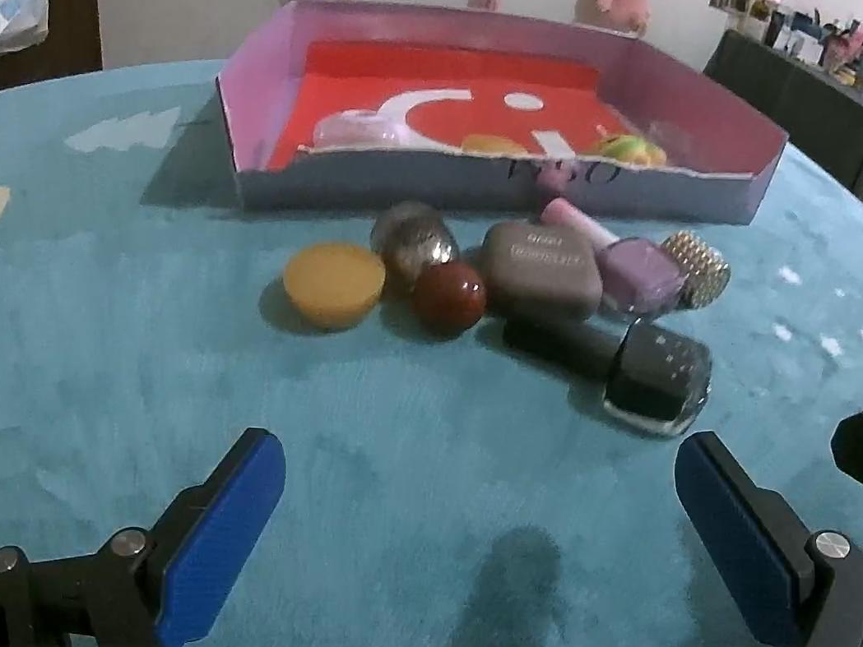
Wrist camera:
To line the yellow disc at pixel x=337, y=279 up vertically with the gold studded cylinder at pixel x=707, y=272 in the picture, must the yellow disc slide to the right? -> yes
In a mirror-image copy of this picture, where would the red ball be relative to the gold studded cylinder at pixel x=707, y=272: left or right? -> right
